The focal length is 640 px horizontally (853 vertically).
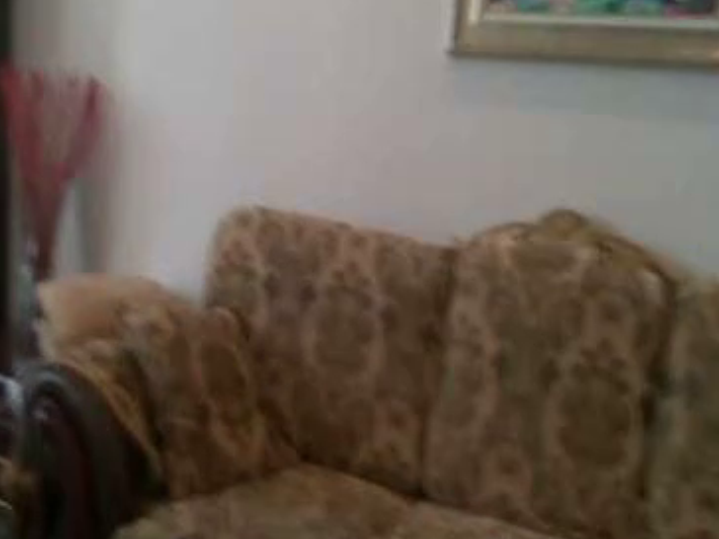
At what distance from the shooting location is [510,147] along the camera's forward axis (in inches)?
78.45

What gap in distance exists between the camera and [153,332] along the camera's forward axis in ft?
5.047

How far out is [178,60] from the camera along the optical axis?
7.700 feet

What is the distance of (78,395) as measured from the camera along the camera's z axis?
1.402m

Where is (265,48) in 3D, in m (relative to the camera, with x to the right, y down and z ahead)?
(-0.328, -0.565, 2.237)

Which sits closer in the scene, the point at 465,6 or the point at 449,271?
the point at 449,271

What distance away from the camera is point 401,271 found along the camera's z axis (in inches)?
70.84

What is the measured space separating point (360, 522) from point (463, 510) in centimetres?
30.6

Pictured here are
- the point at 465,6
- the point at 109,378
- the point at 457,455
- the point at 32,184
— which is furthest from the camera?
the point at 32,184

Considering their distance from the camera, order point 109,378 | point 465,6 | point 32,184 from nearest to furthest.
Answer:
point 109,378, point 465,6, point 32,184

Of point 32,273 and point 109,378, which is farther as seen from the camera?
point 32,273

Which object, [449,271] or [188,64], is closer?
[449,271]

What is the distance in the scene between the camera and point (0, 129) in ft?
8.386

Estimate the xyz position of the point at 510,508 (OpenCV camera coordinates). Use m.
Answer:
(0.374, 0.449, 1.610)

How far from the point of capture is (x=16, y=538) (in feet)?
5.085

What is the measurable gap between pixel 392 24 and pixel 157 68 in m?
0.896

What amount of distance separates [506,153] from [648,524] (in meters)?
0.881

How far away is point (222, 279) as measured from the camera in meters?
1.935

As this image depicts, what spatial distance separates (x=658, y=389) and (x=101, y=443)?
1313 millimetres

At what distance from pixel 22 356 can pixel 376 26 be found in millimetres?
1428

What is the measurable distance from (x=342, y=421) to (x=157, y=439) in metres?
0.526

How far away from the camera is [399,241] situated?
6.002 feet

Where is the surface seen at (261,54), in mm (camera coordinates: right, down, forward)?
(-343, -552, 2243)
